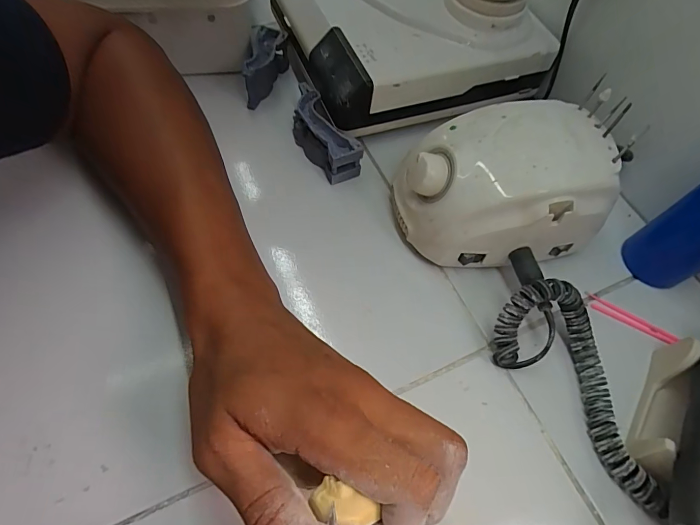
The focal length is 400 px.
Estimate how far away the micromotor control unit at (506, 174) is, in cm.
29.5
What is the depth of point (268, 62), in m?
0.350
